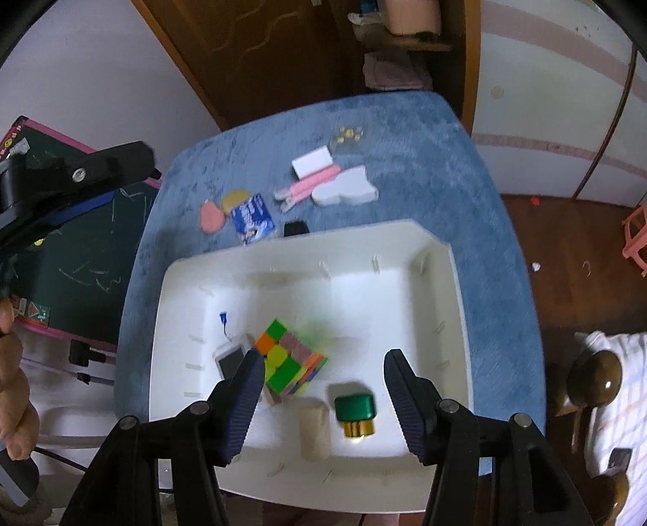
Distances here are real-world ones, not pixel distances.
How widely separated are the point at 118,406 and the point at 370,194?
0.536 meters

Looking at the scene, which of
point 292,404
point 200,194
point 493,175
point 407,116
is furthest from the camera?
point 493,175

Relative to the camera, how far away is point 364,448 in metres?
0.210

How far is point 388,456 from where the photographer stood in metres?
0.200

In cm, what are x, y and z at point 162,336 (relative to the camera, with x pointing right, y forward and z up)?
(-18.1, 24.6, -7.8)

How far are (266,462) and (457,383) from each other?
214mm

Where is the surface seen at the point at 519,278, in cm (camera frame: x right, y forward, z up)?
(22.3, 23.9, -1.2)

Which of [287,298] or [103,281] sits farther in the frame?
[103,281]

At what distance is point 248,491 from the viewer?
0.153 m

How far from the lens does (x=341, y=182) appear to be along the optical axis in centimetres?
34.0

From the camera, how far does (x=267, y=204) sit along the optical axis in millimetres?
382

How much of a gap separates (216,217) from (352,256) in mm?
241

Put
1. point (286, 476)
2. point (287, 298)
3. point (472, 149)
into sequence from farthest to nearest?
point (472, 149) → point (287, 298) → point (286, 476)

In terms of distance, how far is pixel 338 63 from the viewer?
1.029 meters

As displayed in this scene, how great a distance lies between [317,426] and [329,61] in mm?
1414

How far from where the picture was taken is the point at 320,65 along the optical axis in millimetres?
1045

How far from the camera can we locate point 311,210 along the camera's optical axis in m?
0.354

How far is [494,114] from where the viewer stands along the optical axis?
629mm

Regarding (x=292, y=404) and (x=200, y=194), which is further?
(x=200, y=194)

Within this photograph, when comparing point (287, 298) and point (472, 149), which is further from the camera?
point (472, 149)

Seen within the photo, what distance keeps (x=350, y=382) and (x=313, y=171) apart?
0.272 m

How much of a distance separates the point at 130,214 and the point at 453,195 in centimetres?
72.9

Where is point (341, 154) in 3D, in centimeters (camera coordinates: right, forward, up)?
(2.9, 38.9, 17.0)
